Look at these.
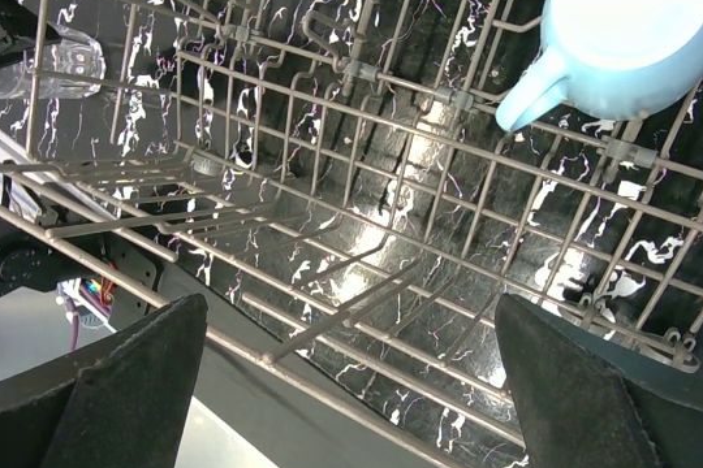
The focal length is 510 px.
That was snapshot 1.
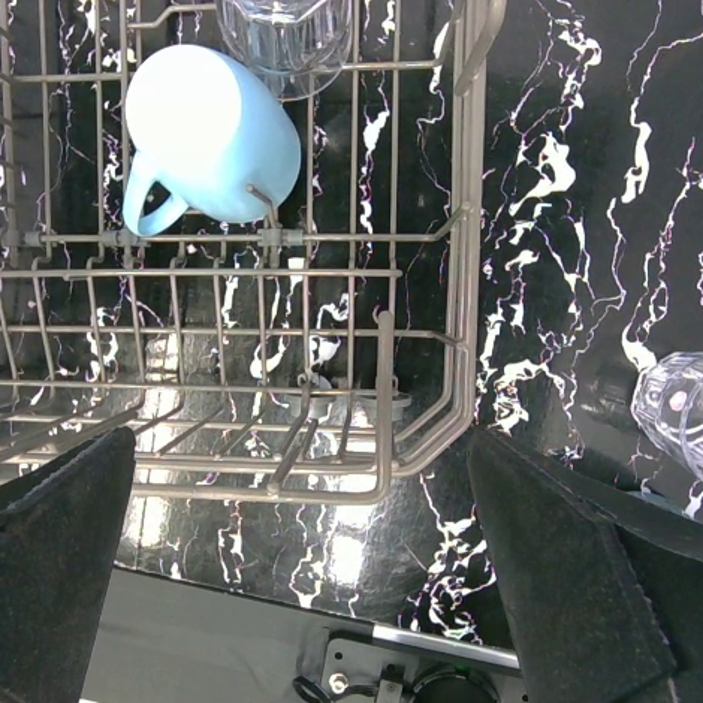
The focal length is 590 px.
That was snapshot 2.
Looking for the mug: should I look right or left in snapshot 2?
left

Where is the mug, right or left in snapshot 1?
right

